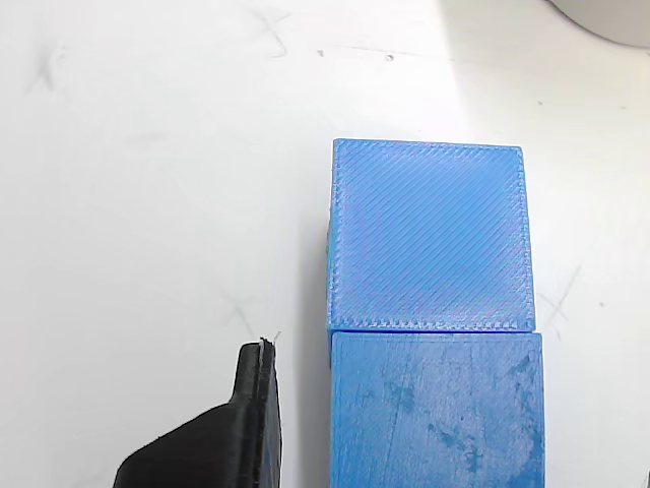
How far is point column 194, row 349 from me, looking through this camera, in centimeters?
The camera is 21.1 cm from point column 194, row 349.
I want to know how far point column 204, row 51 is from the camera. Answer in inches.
About 9.9 in from the camera.
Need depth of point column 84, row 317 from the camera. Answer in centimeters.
It's about 21.2 cm away.
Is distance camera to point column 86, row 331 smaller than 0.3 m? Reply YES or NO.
YES
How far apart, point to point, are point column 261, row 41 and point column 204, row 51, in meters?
Approximately 0.022 m.
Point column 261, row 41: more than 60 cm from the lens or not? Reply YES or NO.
NO
